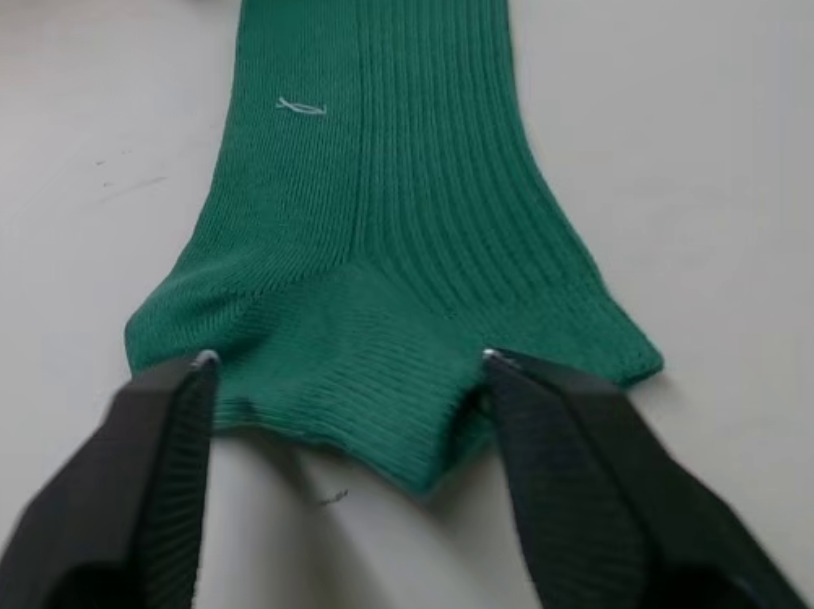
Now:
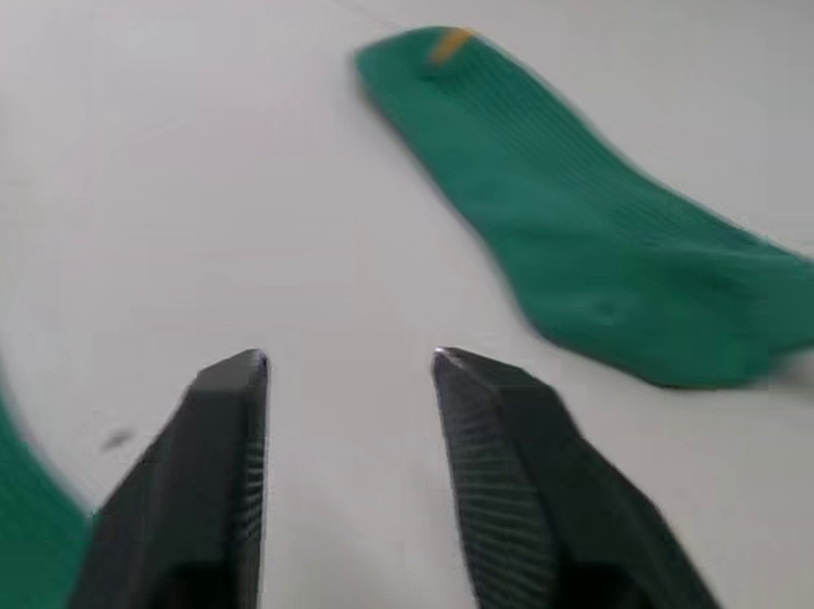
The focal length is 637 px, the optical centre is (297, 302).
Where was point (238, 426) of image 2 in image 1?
on the gripper
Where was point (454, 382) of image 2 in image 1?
on the gripper
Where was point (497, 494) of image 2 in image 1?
on the gripper
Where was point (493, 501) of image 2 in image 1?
on the gripper
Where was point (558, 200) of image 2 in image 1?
out of view
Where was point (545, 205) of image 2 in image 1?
out of view
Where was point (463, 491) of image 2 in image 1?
on the gripper
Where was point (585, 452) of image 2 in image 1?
on the gripper
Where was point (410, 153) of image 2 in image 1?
out of view
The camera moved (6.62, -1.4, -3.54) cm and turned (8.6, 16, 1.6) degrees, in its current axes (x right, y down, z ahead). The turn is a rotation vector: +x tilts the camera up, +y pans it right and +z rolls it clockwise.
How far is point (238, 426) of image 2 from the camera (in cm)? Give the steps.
Match in image 1: it moves with the camera, so can't triangulate
Estimated depth: about 6.9 cm
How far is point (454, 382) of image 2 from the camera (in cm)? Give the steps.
Match in image 1: it moves with the camera, so can't triangulate
Estimated depth: about 9.2 cm
